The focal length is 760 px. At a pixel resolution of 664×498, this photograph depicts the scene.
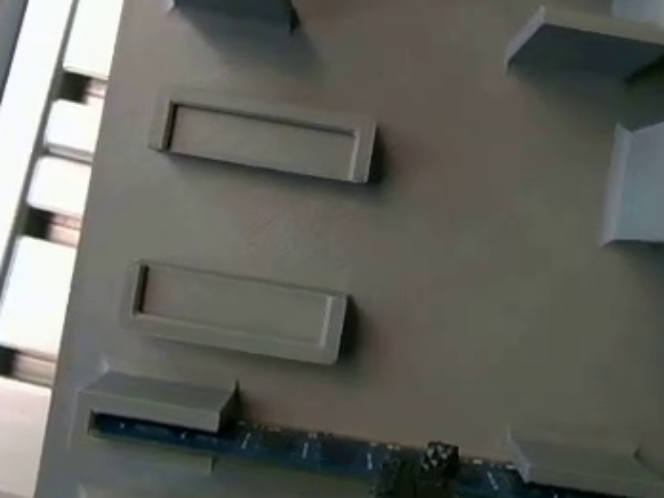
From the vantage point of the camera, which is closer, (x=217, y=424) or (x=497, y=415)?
(x=217, y=424)

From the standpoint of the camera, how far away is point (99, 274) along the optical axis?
208mm

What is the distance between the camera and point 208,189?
8.12 inches

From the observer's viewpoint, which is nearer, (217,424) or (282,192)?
(217,424)

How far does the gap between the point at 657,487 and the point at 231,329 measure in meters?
0.112

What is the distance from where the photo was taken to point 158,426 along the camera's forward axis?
7.42 inches

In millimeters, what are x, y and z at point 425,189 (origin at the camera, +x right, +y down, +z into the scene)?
(26, -16, 205)

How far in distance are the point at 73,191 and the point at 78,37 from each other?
0.143 feet

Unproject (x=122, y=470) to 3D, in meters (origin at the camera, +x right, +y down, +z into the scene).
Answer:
(-0.056, 0.059, 0.210)

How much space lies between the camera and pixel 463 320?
0.677 ft

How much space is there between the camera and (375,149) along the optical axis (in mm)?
204

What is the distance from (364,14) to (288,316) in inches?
3.32

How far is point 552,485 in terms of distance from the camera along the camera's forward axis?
188 mm

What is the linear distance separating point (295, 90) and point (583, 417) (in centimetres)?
11.9

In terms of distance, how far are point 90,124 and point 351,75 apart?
0.245 feet

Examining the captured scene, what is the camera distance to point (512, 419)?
0.680 feet

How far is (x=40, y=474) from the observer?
212mm

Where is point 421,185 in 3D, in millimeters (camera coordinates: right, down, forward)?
(24, -17, 205)

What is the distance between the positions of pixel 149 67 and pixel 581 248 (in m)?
0.128

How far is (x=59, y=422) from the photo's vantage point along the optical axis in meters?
0.211

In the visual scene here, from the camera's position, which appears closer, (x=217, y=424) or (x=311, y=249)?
(x=217, y=424)
